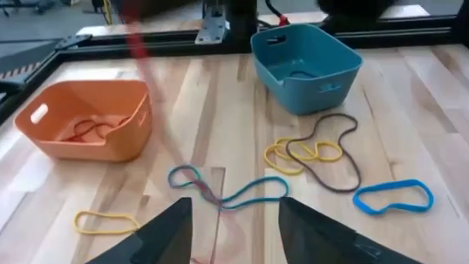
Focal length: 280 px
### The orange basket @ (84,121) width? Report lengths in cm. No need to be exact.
16 centimetres

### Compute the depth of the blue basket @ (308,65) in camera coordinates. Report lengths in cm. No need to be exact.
45 centimetres

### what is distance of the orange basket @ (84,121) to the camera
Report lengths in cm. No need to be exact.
41 centimetres

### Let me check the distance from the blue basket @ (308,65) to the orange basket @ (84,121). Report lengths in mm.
351 millimetres

